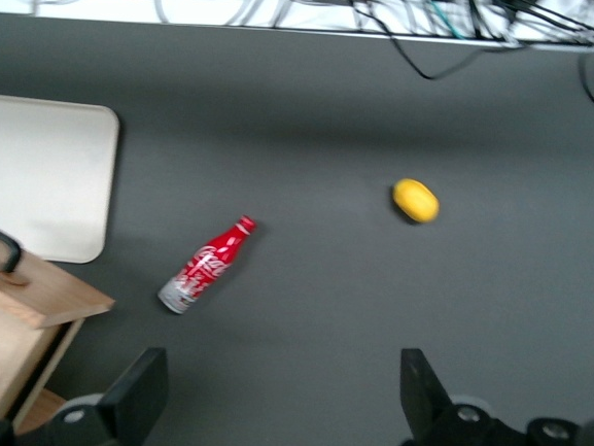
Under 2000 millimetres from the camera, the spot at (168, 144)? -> yes
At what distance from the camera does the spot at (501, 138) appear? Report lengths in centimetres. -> 69.7
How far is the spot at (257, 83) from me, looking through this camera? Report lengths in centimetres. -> 69.3
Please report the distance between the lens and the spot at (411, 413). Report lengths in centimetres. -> 12.3
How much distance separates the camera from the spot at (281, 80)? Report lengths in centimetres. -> 69.3
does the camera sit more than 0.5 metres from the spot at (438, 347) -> yes
